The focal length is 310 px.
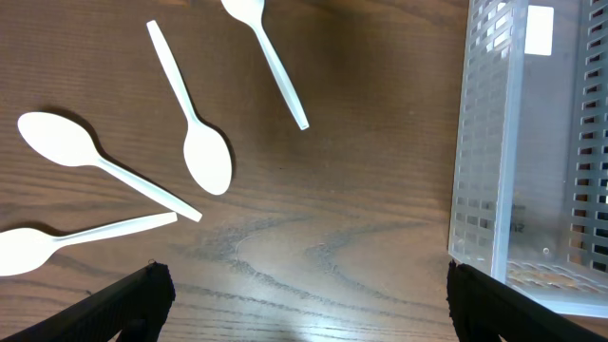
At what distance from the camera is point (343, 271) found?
280 millimetres

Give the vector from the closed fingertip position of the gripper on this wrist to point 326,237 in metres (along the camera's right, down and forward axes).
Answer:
(0.018, 0.026, 0.184)

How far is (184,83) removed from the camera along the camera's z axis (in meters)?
0.277

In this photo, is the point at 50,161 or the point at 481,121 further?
the point at 50,161

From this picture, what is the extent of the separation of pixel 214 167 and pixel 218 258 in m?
0.082

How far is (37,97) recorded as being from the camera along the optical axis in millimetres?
274

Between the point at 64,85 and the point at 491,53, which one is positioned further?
the point at 64,85

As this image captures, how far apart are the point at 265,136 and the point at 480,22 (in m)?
0.209

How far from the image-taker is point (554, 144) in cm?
28.4

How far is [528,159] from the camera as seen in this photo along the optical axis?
28.3cm

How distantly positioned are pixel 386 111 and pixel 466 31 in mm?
108

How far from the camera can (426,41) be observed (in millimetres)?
284

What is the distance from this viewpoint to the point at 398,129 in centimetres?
28.3

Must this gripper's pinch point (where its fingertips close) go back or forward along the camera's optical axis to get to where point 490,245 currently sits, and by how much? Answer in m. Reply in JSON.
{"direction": "forward", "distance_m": 0.108}

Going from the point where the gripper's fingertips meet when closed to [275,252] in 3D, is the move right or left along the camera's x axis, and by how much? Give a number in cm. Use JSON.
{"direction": "left", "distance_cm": 2.8}

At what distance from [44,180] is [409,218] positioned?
331 millimetres

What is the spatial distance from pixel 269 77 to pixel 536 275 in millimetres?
286

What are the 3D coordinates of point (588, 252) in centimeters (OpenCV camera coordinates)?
(24.7, 7.1, 26.9)

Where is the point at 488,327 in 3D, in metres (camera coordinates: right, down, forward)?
(0.045, 0.039, 0.076)

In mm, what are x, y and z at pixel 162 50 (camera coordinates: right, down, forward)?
(-131, -109, 277)

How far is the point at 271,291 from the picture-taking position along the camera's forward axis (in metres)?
0.277

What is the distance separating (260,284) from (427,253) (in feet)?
0.505

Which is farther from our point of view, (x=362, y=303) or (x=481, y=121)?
(x=362, y=303)

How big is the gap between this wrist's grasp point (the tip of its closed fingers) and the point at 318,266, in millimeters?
191

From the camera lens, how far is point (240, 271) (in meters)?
0.277
